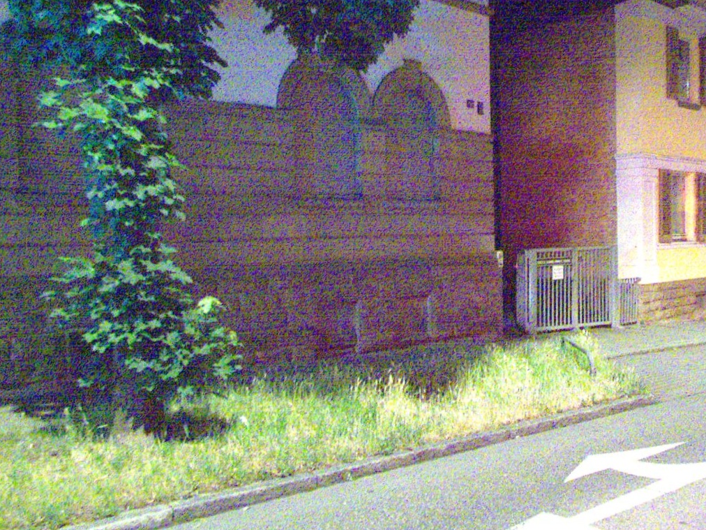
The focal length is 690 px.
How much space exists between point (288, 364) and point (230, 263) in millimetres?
1425

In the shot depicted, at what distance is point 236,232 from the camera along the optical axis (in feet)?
27.9

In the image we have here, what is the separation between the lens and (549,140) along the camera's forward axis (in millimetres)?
16182

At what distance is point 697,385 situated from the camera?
836cm

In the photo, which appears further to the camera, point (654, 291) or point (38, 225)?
point (654, 291)

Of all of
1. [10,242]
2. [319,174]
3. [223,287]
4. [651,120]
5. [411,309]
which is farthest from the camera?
[651,120]

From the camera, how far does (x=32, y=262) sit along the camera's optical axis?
7.12 meters

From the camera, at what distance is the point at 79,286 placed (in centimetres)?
503

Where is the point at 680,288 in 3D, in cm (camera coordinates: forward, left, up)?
(1519, -735, -52)

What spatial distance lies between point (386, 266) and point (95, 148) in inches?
223

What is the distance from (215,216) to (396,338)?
3.30m

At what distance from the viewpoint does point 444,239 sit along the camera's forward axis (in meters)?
10.7

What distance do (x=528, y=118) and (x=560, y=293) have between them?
560cm

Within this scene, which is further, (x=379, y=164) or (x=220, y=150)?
(x=379, y=164)

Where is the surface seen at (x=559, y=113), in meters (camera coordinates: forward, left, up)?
(15.92, -4.83, 3.40)

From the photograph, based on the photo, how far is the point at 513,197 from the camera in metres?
17.1

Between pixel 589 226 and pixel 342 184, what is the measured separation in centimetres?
798

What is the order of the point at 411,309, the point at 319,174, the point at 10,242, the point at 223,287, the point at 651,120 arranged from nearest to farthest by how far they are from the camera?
the point at 10,242
the point at 223,287
the point at 319,174
the point at 411,309
the point at 651,120

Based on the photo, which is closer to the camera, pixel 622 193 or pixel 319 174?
pixel 319 174

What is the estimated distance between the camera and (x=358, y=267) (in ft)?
31.6

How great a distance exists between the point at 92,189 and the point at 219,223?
3739 mm

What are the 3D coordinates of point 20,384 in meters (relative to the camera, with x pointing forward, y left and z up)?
(7.07, 3.29, -1.14)

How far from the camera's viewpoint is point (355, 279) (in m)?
9.57
